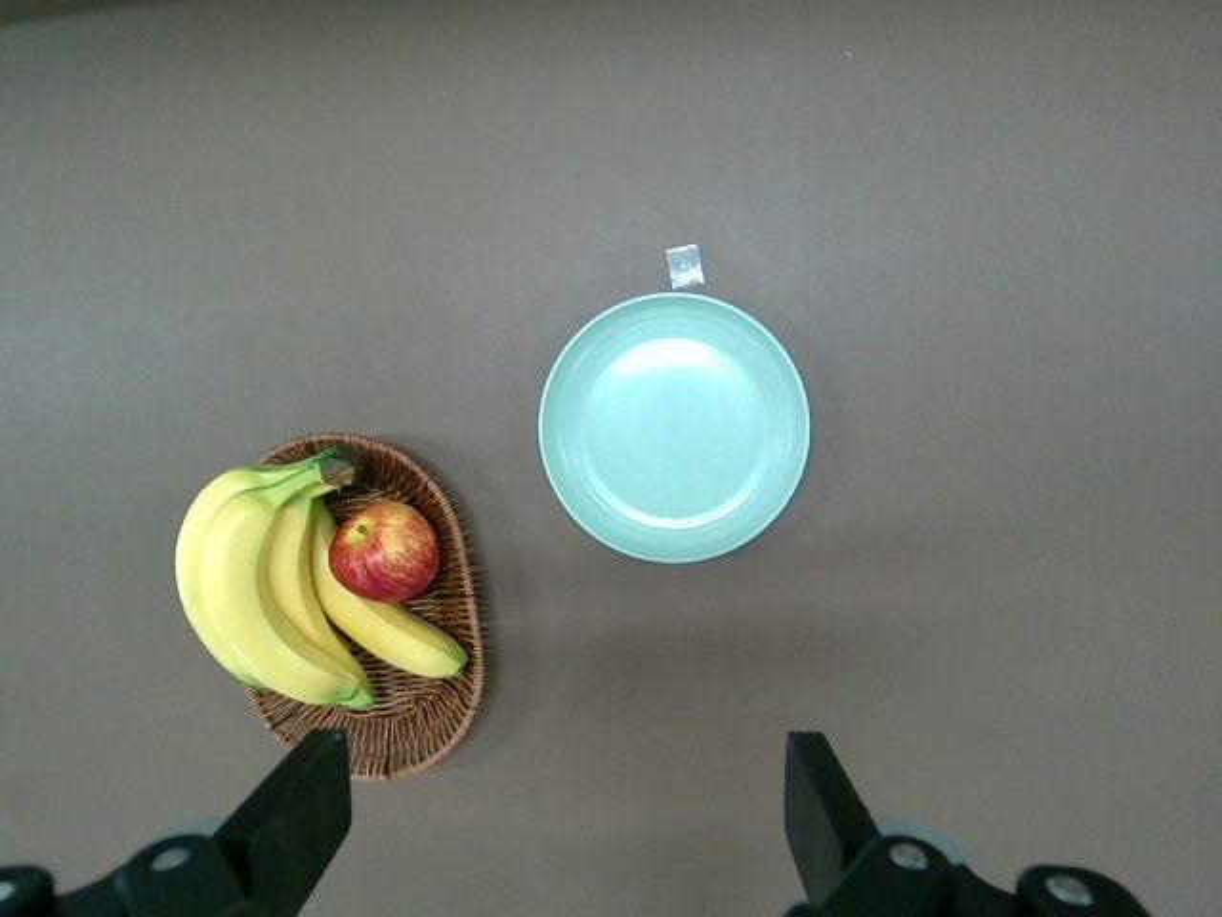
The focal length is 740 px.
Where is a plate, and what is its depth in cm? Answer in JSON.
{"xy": [673, 411], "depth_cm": 55.6}
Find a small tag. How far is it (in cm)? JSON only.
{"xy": [684, 266], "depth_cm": 54.8}
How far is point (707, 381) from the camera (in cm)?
55.1
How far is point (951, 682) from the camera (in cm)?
55.8
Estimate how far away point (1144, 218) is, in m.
0.510
